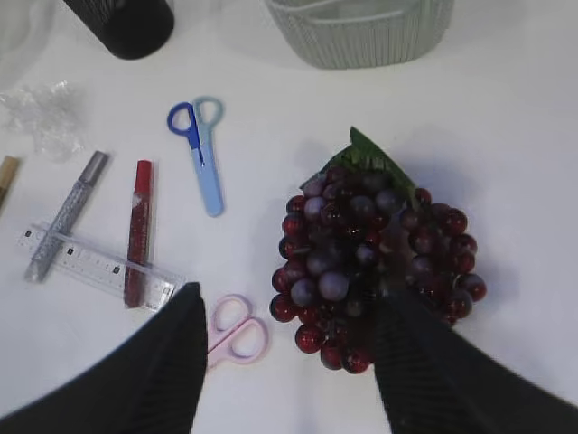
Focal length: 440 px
Only counting the approach direction, the crumpled plastic sheet at (43, 115) is forward of the fingertip plane by three hundred sixty-six millimetres.
